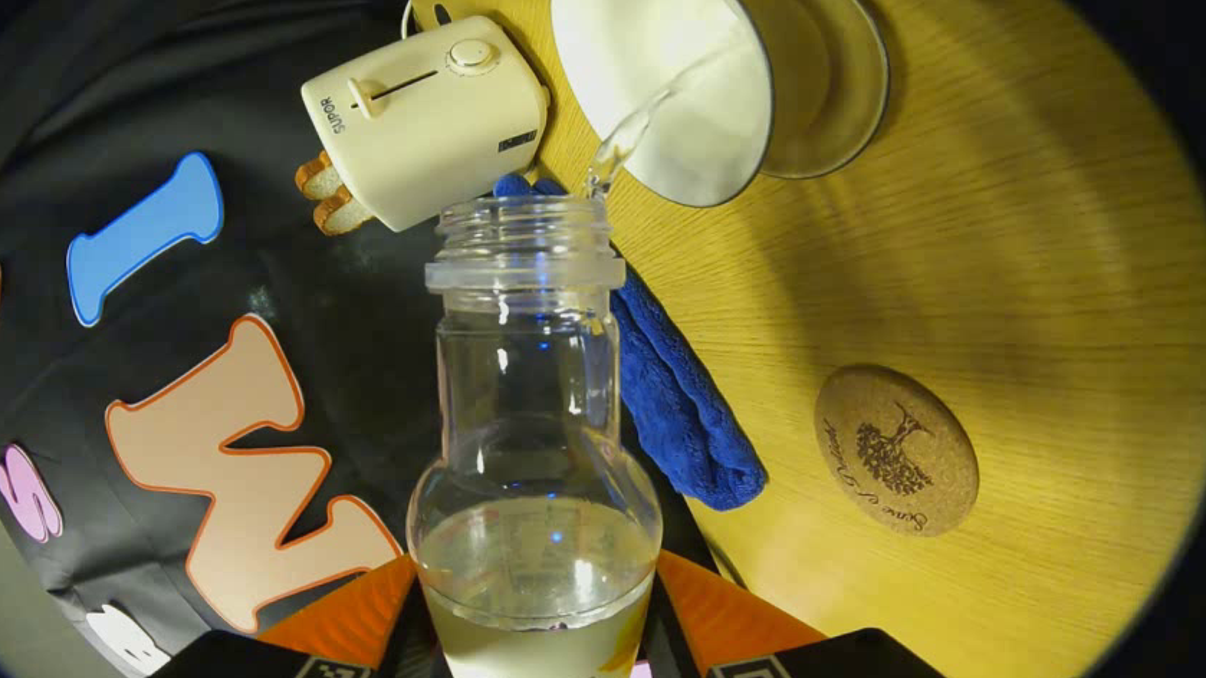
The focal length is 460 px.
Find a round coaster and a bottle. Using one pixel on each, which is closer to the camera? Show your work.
Round coaster: pixel (919, 502), depth ~ 13.2 cm
Bottle: pixel (535, 509), depth ~ 8.7 cm
Compare the depths: 8.7 < 13.2
Closer to the camera: bottle
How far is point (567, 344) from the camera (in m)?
0.085
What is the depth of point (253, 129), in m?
0.427
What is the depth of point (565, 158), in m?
0.346
